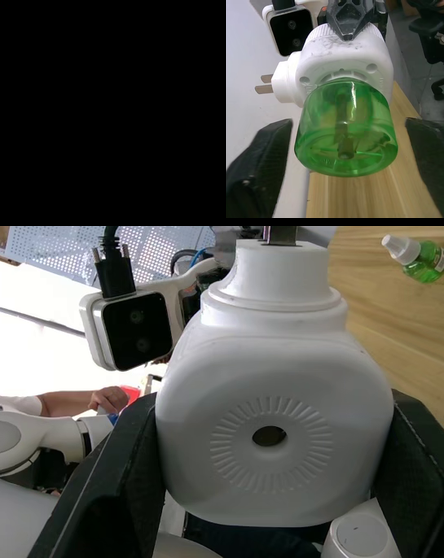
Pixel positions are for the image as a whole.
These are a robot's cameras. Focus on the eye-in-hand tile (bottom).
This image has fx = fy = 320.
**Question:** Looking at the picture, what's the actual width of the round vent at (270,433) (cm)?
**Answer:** 2.9 cm

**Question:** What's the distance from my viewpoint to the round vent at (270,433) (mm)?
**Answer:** 79 mm

